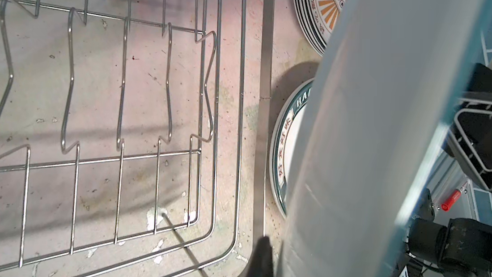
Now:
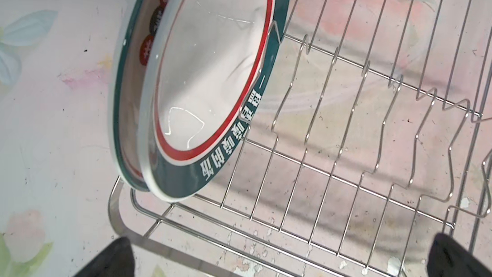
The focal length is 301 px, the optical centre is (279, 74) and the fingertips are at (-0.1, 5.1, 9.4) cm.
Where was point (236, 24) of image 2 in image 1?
out of view
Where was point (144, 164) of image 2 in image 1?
out of view
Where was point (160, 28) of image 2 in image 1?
out of view
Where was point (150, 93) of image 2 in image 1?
out of view
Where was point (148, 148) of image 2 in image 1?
out of view
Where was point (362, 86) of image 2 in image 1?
[55, 30]
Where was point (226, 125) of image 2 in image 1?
out of view
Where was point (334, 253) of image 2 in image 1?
[70, 252]
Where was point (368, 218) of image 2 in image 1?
[110, 185]
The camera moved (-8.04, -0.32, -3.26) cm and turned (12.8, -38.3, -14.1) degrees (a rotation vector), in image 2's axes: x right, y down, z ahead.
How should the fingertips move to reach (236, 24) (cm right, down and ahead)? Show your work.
Match in image 1: out of view, so can't triangulate
Depth by eye ~ 22.9 cm
Right of the camera ~ -3.3 cm
Down from the camera ~ -3.5 cm
Offset = (right, down, depth) - fingertips = (-3.3, -3.5, 22.9) - (-0.1, 5.1, 9.4) = (-3.2, -8.6, 13.5) cm
Would closing now pinch that exact spot? no
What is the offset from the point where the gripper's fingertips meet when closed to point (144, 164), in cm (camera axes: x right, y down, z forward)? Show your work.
Match in image 1: out of view, so can't triangulate
Depth by eye ~ 14.9 cm
Right of the camera ~ -6.6 cm
Down from the camera ~ 4.1 cm
Offset = (right, down, depth) - fingertips = (-6.6, 4.1, 14.9) - (-0.1, 5.1, 9.4) = (-6.5, -1.0, 5.5) cm
Would closing now pinch that exact spot? no
